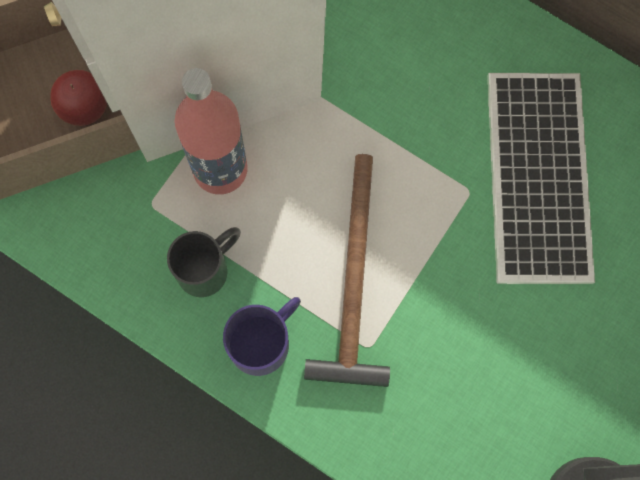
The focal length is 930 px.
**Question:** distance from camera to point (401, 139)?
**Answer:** 1.29 metres

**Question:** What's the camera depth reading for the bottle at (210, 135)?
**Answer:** 1.07 metres

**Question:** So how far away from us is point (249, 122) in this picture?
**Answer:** 1.28 metres

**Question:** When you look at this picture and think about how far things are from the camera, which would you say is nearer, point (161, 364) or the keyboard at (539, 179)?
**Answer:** the keyboard at (539, 179)

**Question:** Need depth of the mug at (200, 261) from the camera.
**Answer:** 1.24 metres

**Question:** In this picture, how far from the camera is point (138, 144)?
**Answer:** 1.21 metres

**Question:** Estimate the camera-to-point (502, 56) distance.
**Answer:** 1.33 metres

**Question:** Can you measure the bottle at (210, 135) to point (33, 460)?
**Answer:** 1.04 metres

